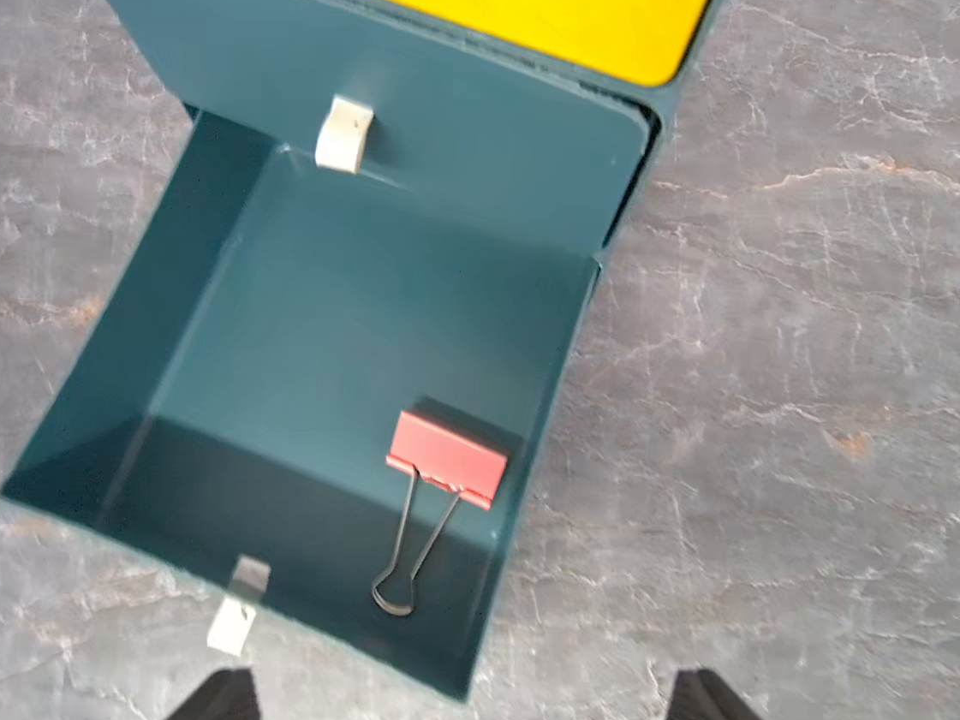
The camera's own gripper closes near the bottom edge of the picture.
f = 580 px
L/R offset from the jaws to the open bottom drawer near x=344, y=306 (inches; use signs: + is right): -2.3
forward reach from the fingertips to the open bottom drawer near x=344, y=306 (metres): 0.214
